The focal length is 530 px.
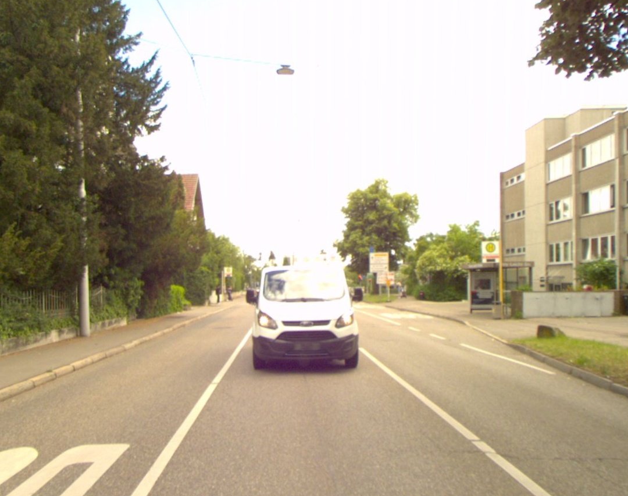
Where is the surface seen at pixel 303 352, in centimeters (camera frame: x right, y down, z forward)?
(-22, 189, 939)

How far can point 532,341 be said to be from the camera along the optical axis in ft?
54.6

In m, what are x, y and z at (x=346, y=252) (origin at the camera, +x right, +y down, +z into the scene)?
(3.79, 0.68, 66.30)

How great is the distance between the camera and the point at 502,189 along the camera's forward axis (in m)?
52.4

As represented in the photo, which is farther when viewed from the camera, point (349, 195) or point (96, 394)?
point (349, 195)

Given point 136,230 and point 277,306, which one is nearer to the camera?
point 277,306

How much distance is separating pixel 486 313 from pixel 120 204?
19.4 metres

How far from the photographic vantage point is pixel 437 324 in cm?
2463

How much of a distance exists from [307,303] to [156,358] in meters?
4.73

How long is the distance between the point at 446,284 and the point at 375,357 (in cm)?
4163

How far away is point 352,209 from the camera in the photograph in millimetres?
65191

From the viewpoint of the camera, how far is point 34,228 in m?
12.2

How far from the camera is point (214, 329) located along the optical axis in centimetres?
2027

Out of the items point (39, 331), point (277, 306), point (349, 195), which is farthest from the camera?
point (349, 195)

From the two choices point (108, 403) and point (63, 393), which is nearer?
point (108, 403)

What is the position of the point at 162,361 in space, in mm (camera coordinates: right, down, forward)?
(-3543, 2639, 11889)

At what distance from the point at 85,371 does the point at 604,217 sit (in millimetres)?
35460

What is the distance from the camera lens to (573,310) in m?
22.8

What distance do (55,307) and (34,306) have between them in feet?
4.72

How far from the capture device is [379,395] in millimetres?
8166

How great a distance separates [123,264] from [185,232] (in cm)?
510

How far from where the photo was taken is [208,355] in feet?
41.9

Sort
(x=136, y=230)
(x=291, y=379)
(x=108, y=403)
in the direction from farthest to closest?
1. (x=136, y=230)
2. (x=291, y=379)
3. (x=108, y=403)
